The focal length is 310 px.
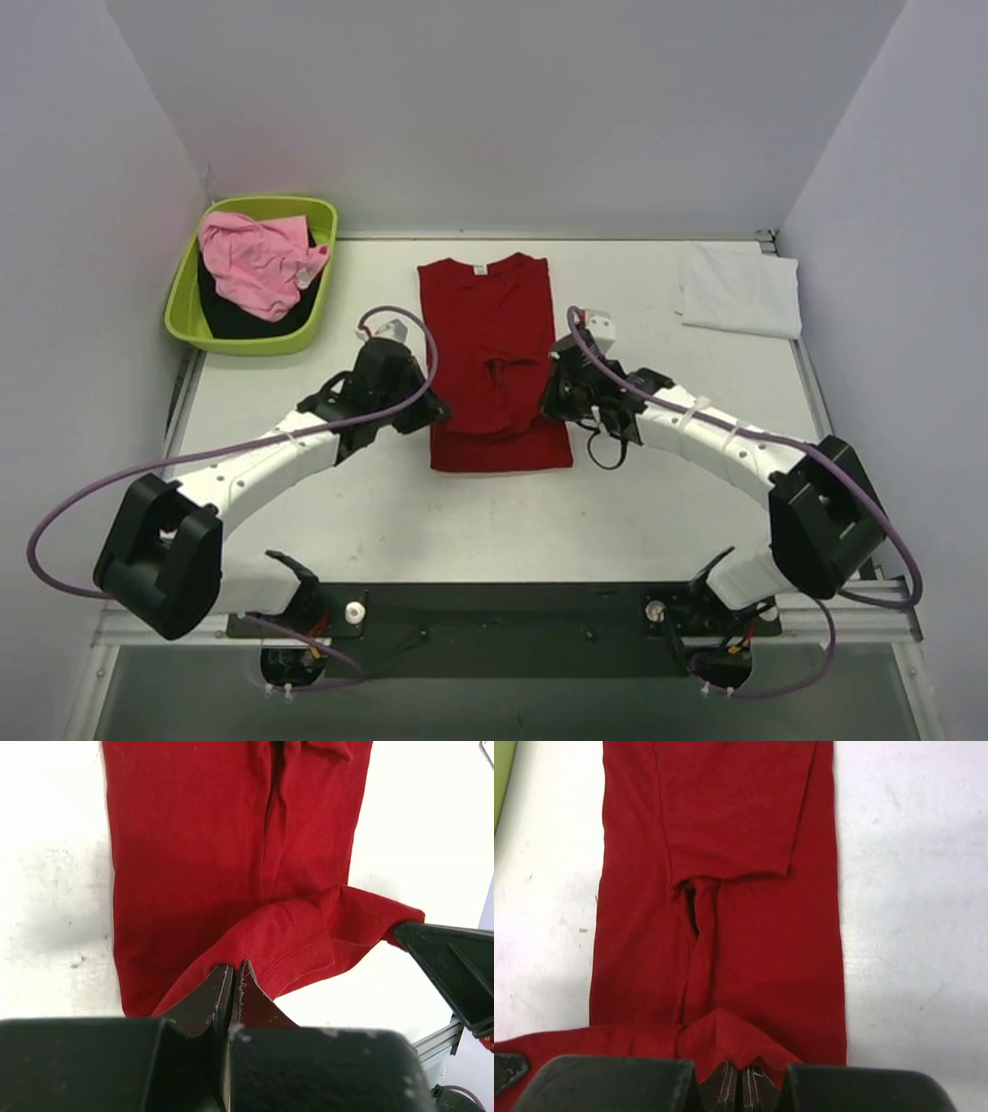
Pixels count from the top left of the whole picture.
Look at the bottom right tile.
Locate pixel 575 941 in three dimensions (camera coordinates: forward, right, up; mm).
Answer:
(304, -164, -16)

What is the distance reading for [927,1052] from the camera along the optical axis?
19.4 cm

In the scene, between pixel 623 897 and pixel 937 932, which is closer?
pixel 937 932

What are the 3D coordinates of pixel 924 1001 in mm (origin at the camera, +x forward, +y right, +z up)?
(197, 122, -50)

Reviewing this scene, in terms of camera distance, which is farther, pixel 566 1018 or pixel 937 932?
pixel 566 1018

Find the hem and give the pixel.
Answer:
(739, 1052)

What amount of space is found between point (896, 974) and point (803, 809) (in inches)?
5.39

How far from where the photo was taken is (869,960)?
0.691ft

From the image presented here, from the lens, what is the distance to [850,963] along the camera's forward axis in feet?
0.70

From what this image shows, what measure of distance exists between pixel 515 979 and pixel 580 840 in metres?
0.17

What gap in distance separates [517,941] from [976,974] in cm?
42.2

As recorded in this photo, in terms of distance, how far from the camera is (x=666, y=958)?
0.853 ft

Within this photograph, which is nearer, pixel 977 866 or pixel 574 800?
pixel 977 866

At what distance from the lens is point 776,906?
0.760 feet

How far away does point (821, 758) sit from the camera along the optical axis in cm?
23.0

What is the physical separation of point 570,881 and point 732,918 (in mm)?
189

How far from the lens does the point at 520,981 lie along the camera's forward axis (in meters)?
0.33

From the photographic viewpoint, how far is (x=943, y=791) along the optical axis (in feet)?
0.66
